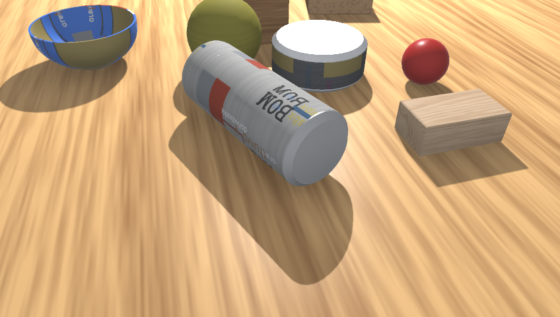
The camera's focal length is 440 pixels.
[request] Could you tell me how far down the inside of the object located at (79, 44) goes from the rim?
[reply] 31 millimeters
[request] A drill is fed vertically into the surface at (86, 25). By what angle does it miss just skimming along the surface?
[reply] 28°
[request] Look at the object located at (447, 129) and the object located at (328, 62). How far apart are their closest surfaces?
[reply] 64 millimeters
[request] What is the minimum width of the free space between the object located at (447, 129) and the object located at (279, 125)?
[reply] 56 millimeters
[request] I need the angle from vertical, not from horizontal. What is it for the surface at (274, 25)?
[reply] 0°
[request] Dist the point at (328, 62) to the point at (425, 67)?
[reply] 82 millimeters
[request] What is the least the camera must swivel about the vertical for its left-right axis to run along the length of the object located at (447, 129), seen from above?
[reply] 16°
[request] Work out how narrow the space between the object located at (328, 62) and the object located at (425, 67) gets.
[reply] 31 millimeters
